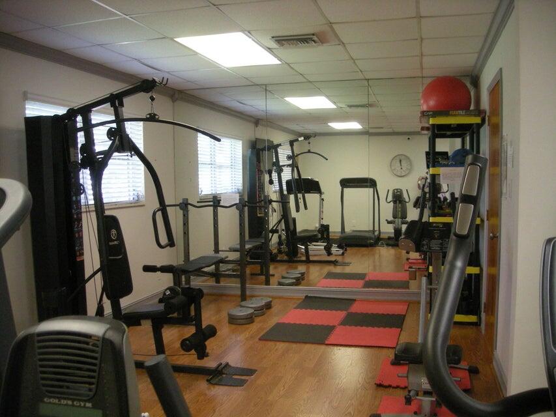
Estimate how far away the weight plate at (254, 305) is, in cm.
578.0
